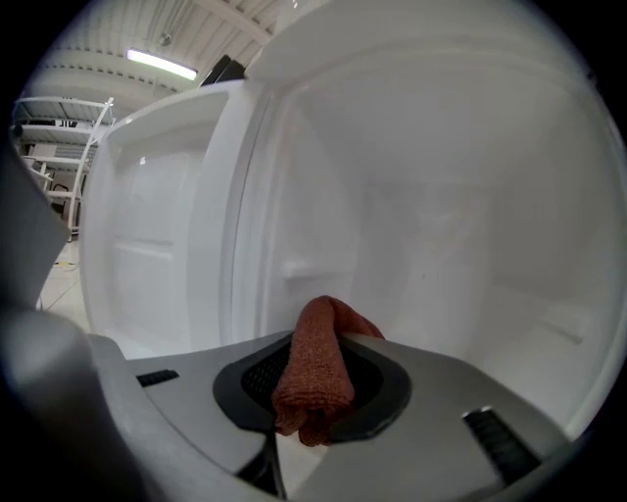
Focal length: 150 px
Q1. Is pixel 273,202 or is the rust-red knitted cloth the farther one from the camera?
A1. Measured from the camera, the farther of pixel 273,202 and the rust-red knitted cloth is pixel 273,202.

Q2. In this picture, how far from the camera is pixel 198,139?
A2. The range from the camera to pixel 198,139 is 0.114 meters.

